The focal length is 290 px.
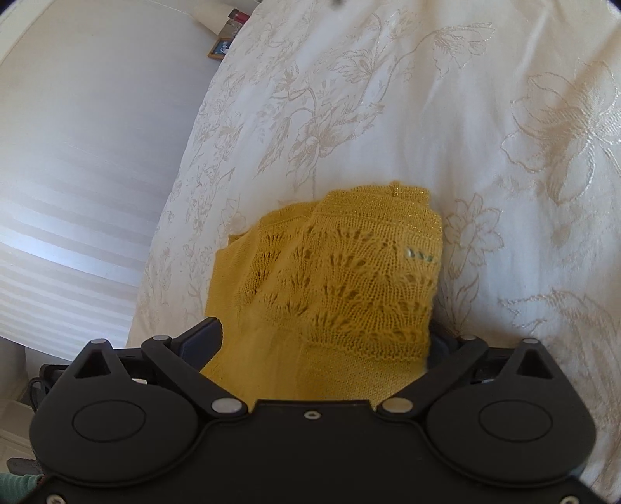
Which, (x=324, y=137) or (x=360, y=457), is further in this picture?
(x=324, y=137)

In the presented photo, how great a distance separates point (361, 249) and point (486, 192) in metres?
0.056

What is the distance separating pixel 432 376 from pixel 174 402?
0.064 metres

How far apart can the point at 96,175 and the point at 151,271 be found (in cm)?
87.7

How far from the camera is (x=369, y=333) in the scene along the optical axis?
0.327ft

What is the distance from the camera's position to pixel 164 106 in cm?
122.9

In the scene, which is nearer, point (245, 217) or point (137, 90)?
point (245, 217)

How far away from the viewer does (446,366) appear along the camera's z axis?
6.9cm

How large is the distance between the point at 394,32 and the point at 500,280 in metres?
0.192

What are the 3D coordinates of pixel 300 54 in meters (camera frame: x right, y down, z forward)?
(-0.015, -0.245, 0.294)

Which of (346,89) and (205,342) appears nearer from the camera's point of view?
(205,342)

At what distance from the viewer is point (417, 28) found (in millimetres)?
142

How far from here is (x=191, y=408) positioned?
5.2 cm

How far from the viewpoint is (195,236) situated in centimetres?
42.8

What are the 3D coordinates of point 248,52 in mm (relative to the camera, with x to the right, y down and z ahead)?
(-152, -473, 549)

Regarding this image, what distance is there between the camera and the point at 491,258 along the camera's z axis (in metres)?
0.092

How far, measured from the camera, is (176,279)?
1.475 feet
